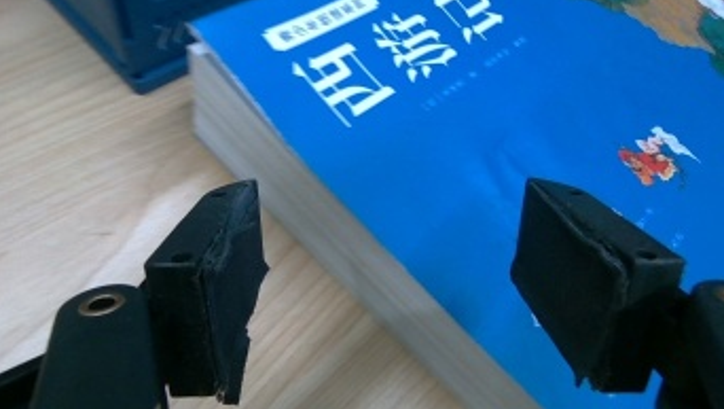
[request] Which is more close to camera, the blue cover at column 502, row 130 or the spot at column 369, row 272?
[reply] spot at column 369, row 272
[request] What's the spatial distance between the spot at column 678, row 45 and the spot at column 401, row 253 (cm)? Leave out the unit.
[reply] 18.1
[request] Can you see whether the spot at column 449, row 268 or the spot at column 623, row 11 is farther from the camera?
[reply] spot at column 623, row 11
